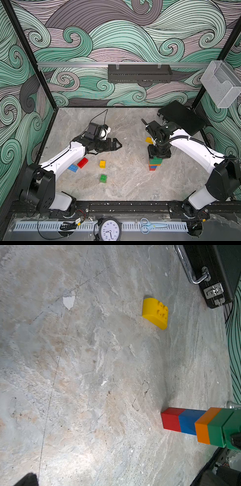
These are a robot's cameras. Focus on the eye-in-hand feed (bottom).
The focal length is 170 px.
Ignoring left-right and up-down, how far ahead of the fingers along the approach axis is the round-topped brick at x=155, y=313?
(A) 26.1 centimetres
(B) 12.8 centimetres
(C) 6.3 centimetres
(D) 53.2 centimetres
A
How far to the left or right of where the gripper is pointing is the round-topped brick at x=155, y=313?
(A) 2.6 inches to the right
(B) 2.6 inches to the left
A
